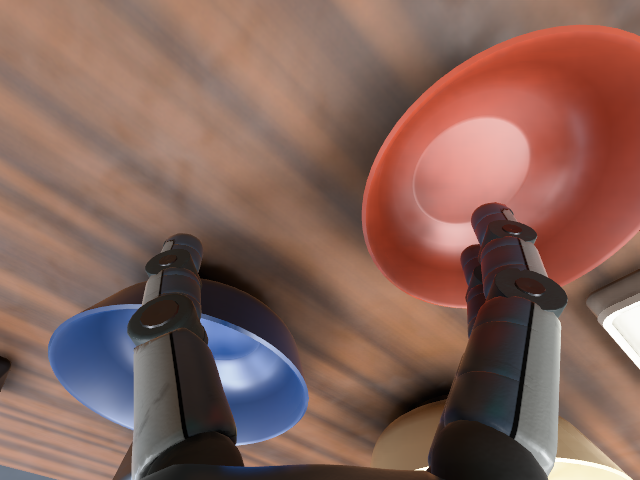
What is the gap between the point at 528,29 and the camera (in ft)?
0.353

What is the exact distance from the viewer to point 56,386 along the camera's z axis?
27.1 cm

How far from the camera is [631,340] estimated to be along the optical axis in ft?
0.648

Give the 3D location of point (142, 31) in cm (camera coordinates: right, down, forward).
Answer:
(-7.3, -8.5, 11.3)

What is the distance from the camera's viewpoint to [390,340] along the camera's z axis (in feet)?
0.701

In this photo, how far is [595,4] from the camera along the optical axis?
0.103 m

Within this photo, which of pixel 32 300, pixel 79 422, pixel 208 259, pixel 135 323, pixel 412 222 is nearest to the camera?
pixel 135 323

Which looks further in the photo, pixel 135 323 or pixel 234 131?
pixel 234 131

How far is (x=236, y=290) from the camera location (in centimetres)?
16.0

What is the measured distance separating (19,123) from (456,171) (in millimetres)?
214

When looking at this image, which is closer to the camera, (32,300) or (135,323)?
(135,323)

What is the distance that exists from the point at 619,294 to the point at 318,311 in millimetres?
185

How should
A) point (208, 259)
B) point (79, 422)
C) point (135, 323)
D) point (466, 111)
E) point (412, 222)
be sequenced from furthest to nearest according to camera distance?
point (79, 422), point (208, 259), point (412, 222), point (466, 111), point (135, 323)

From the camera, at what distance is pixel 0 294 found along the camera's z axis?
201 mm

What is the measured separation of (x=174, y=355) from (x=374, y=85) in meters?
0.124

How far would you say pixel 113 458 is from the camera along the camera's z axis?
0.369m

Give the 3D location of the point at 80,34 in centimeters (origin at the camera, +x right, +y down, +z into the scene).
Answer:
(-9.9, -8.5, 11.4)

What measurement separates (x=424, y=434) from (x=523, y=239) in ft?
0.614

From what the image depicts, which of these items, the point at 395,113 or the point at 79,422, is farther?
the point at 79,422

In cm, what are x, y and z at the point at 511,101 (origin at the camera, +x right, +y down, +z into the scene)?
(7.8, -5.7, 11.3)

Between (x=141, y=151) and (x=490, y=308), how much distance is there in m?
0.162

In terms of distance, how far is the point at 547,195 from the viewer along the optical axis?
13.2cm

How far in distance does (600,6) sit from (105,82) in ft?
0.666
